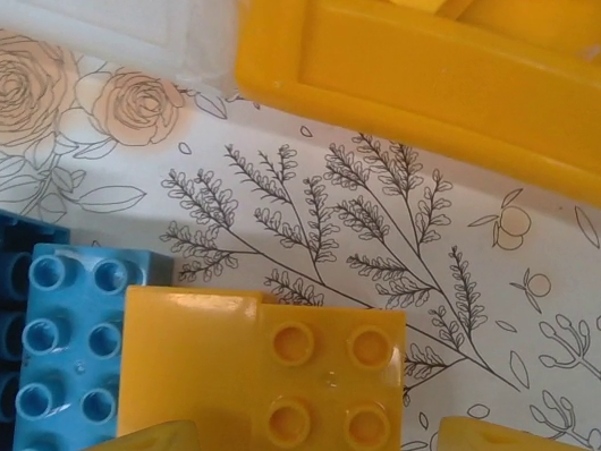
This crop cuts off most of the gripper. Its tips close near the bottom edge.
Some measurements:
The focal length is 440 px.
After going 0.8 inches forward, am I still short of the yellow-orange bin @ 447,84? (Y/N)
Y

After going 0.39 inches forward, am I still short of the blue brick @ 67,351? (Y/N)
Y

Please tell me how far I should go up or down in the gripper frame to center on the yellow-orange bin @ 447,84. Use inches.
up: 2.7

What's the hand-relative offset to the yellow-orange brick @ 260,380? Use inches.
left: 0.5, up: 0.4, forward: 0.2

